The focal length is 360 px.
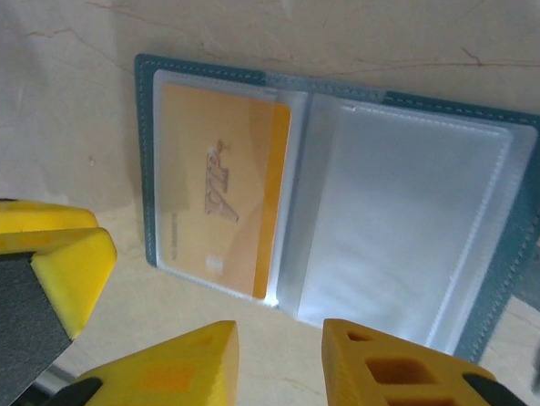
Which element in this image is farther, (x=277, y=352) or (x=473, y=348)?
(x=277, y=352)

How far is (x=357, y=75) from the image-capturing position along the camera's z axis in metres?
0.123

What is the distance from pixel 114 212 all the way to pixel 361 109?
0.455ft

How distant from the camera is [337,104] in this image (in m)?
0.118

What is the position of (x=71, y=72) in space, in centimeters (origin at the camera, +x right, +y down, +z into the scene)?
(-9.3, -6.1, 16.8)

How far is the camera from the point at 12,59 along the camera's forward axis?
179 millimetres

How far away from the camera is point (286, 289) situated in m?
0.152

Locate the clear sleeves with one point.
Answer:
(405,222)

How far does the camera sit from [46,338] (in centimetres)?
11.7

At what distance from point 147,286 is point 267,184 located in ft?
0.349

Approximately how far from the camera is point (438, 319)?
5.22 inches

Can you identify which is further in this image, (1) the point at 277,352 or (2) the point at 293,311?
(1) the point at 277,352

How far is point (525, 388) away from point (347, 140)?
122mm

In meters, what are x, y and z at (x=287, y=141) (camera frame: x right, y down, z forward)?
(0.006, -0.022, 0.129)

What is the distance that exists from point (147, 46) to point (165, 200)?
0.066 meters

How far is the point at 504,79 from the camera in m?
0.108

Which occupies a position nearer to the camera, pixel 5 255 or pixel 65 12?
pixel 5 255

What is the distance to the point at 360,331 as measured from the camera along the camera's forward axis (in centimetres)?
8.1
